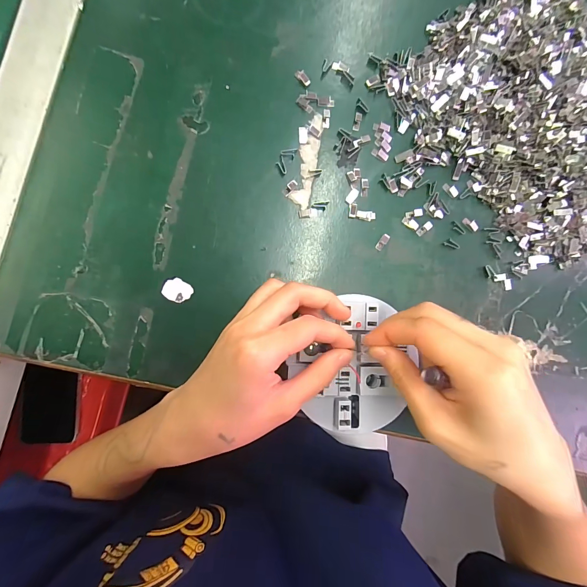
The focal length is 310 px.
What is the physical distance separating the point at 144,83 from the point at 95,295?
0.167 meters

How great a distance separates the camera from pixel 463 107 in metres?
0.260

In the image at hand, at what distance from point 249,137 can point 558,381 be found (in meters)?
0.336

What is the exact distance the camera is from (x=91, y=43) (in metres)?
0.236

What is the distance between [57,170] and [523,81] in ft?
1.236

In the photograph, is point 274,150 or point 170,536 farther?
point 274,150

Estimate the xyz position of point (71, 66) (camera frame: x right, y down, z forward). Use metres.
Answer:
(-0.167, -0.170, 0.232)

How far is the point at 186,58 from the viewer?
9.73 inches

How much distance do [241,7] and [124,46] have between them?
0.101 metres

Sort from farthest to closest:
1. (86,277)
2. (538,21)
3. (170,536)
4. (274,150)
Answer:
1. (538,21)
2. (274,150)
3. (86,277)
4. (170,536)

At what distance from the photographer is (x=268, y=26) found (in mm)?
258

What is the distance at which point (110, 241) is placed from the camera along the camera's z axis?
22.9 cm

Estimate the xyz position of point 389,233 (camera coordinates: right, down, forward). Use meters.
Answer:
(0.080, -0.050, 0.259)

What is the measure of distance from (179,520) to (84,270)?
18.9cm

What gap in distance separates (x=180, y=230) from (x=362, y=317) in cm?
15.4

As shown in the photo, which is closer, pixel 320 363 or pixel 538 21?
pixel 320 363

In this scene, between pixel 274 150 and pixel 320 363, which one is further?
pixel 274 150

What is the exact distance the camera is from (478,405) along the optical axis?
0.511 ft

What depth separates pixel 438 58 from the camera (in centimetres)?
26.7

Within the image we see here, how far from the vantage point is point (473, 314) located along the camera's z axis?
26.5 centimetres

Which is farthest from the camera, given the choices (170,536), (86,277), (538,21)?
(538,21)

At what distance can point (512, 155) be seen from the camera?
0.867 feet

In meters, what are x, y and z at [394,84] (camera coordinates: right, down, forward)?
(0.086, -0.179, 0.265)
